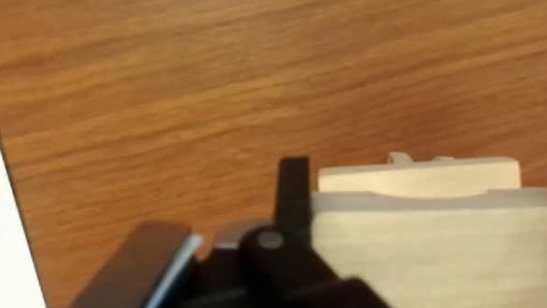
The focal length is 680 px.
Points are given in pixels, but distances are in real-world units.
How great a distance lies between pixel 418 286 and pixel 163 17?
5.78 inches

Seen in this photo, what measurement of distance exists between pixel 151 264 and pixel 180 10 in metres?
0.155

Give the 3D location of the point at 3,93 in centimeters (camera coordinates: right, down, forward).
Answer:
(-10.0, -2.3, 26.2)

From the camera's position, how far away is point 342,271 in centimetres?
15.3

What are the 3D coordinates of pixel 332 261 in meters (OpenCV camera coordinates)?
(0.013, 0.024, 0.152)

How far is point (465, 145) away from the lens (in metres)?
0.247

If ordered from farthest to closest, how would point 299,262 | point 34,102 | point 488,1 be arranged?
point 34,102
point 488,1
point 299,262

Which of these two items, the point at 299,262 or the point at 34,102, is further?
the point at 34,102

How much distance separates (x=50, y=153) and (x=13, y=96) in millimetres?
25

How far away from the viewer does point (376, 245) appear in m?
0.152

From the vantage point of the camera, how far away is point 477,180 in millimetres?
174

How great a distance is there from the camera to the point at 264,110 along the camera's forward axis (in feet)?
0.830

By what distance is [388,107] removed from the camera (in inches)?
9.76

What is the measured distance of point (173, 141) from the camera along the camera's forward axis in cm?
25.8

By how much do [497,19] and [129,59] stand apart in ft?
0.443

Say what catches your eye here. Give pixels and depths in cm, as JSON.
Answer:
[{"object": "block", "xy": [470, 272], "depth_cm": 15.1}, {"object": "slab", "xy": [423, 178], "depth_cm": 17.6}]

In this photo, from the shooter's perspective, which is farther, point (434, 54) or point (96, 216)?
point (96, 216)

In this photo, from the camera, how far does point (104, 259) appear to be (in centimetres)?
26.8
